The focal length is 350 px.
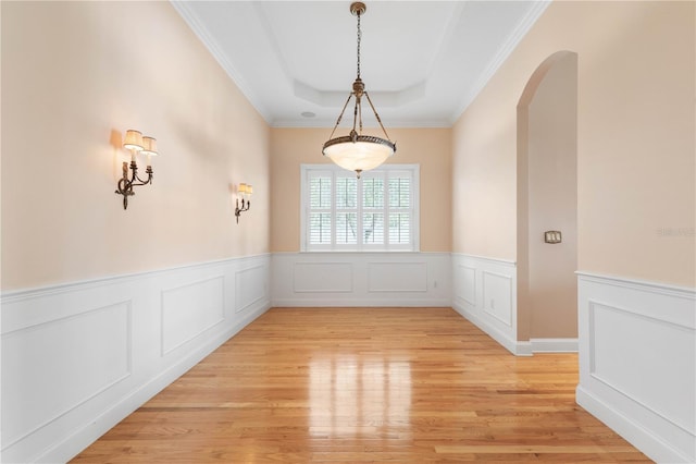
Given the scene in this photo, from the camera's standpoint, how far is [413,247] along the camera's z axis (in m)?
6.10

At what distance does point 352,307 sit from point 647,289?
14.5ft

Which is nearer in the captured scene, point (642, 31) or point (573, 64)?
point (642, 31)

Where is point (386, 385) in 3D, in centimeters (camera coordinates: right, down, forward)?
(31, 123, 282)

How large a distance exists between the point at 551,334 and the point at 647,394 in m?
1.73

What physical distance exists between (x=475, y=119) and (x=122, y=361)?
472 centimetres

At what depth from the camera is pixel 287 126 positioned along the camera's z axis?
605 centimetres

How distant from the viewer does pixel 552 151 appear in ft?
12.1

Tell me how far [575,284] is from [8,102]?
460 cm

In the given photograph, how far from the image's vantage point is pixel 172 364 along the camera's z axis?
9.59 ft

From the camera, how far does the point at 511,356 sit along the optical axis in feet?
11.5

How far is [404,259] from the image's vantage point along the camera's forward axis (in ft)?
19.8

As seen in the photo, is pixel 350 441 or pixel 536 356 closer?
pixel 350 441

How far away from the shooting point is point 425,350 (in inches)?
146

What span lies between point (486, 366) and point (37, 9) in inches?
156

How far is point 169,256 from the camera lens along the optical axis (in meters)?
2.85

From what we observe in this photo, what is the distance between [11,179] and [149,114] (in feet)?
3.91

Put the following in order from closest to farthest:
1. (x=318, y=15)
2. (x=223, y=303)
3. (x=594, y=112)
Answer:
(x=594, y=112), (x=318, y=15), (x=223, y=303)

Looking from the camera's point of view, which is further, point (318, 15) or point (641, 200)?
point (318, 15)

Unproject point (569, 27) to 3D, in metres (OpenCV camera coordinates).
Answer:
(1.69, -1.56, 2.67)

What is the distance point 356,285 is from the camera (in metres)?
6.04

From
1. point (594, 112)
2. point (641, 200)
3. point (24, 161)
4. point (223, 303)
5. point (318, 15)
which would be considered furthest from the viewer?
point (223, 303)

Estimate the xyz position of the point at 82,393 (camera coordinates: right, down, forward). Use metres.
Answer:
(-1.51, 0.92, 1.99)
